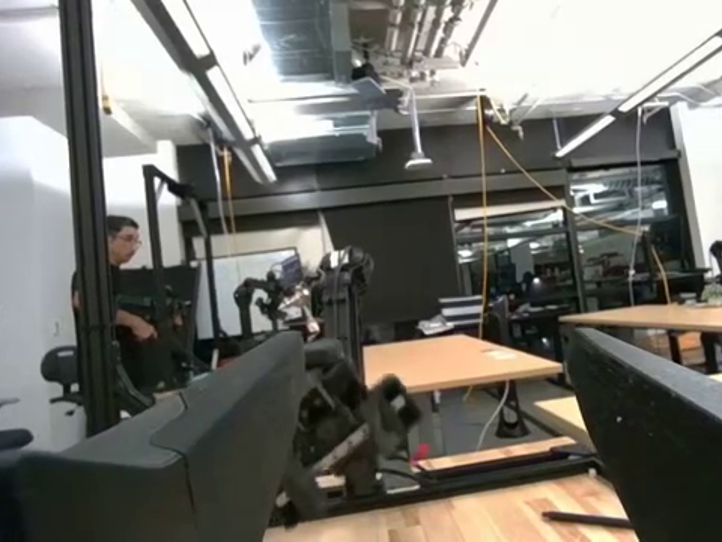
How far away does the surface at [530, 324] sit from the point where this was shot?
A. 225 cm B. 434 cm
B.
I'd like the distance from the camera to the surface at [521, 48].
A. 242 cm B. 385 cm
B.
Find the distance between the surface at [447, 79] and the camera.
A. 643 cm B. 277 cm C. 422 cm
C.
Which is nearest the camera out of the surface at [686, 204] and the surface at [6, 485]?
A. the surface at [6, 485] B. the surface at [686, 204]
A.
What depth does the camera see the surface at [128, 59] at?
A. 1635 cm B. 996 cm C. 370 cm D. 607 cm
C.
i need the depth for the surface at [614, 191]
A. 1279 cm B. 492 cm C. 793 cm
B.
